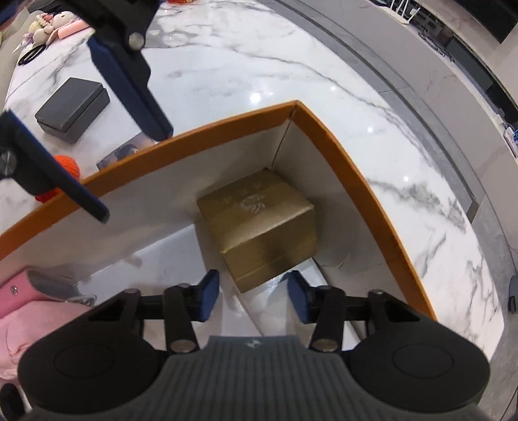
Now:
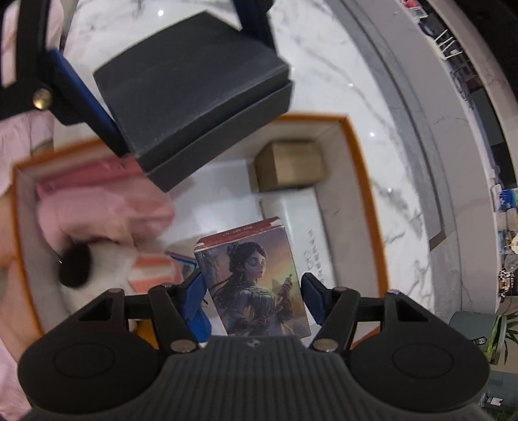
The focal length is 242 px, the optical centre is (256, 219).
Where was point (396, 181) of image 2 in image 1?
[415, 172]
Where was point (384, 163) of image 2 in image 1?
[392, 154]
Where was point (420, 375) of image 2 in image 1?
on the gripper
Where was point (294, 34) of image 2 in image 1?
[227, 42]
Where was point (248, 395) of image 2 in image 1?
on the gripper
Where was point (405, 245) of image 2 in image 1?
[451, 249]
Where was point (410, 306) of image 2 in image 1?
on the gripper
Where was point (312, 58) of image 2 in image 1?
[257, 60]
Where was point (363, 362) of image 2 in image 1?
on the gripper
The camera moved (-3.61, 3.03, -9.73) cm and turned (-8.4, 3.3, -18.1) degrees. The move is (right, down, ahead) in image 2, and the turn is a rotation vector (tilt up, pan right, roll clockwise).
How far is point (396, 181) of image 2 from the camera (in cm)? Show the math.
Match in image 1: (415, 172)
Lens distortion: too large to triangulate
Estimated depth ≈ 35.4 cm
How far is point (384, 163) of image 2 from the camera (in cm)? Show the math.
Match in image 1: (392, 154)
Lens distortion: too large to triangulate
Estimated depth ≈ 35.2 cm
